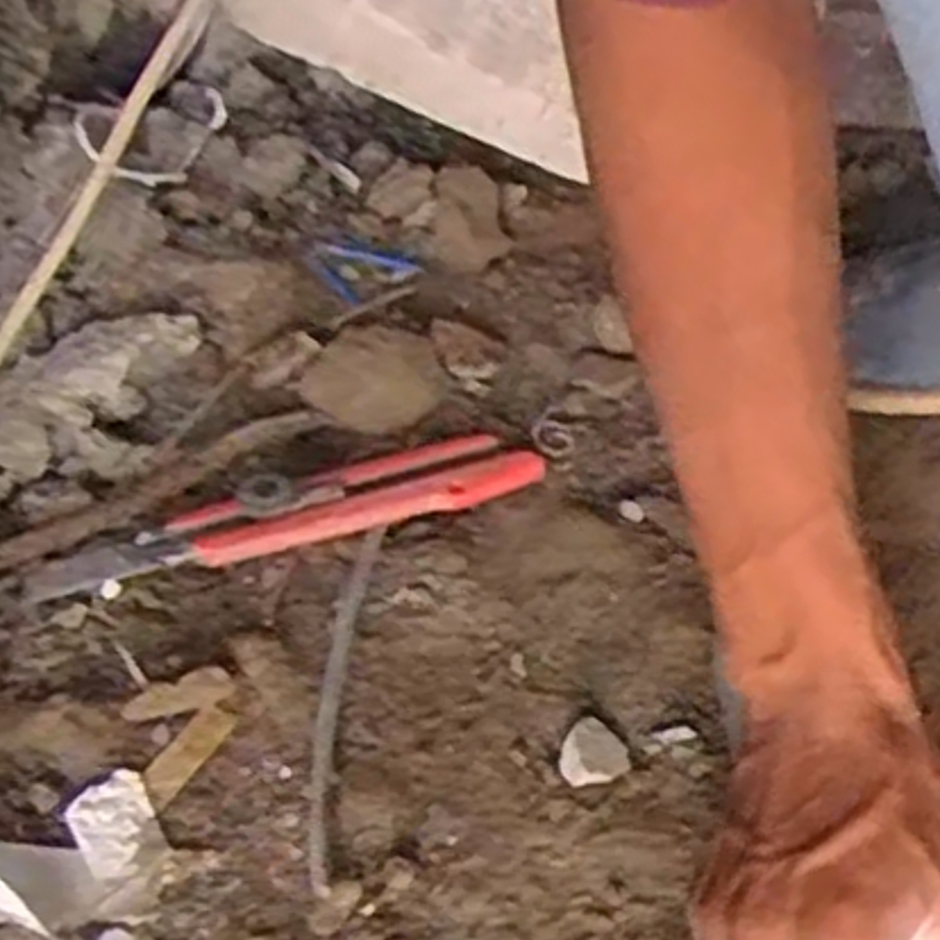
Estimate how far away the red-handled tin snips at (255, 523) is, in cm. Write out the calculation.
Edge pixels: (23, 586), (546, 454)
Actual span ≈ 21.0 cm
Apparent span = √((546 − 23)² + (586 − 454)²) = 539 px
Focal length ≈ 1410 px
Depth = focal length × actual span / apparent span = 1410 × 21.0 / 539 = 54.9 cm
